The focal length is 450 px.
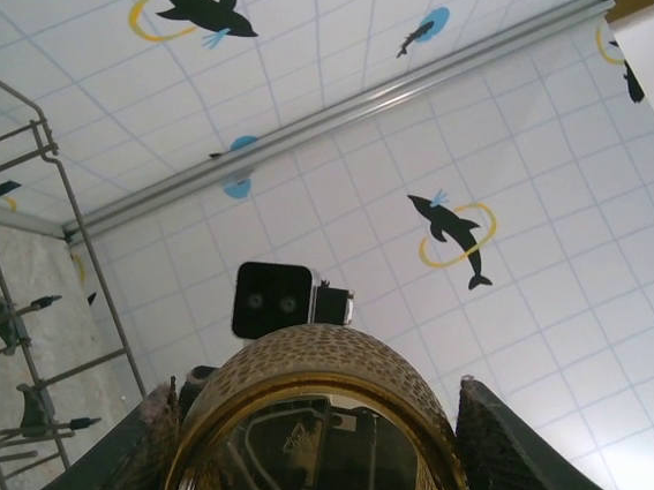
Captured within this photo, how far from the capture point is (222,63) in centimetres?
50.1

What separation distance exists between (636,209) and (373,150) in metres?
0.429

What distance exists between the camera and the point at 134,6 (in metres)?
0.375

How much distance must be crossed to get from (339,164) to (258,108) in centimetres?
17.3

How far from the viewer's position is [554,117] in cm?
75.1

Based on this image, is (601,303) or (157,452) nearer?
(157,452)

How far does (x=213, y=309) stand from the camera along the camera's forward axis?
0.721 m

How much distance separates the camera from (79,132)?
0.500 metres

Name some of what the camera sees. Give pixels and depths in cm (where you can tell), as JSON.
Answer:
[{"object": "amber cup", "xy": [312, 436], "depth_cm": 8.2}, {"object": "rack", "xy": [12, 298]}]

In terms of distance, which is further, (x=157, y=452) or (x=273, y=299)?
(x=273, y=299)

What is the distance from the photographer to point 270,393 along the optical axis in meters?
0.084

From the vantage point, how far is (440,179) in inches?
29.19

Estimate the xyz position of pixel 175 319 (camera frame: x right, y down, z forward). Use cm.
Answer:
(-24.4, 12.1, 71.8)

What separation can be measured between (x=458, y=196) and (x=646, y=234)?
30.1cm

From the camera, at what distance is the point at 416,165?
0.745 metres

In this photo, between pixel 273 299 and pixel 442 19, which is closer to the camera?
pixel 273 299

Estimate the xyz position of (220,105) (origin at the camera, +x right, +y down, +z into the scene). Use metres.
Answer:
(-0.138, -0.181, 0.584)

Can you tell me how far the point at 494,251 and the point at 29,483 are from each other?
0.668 m
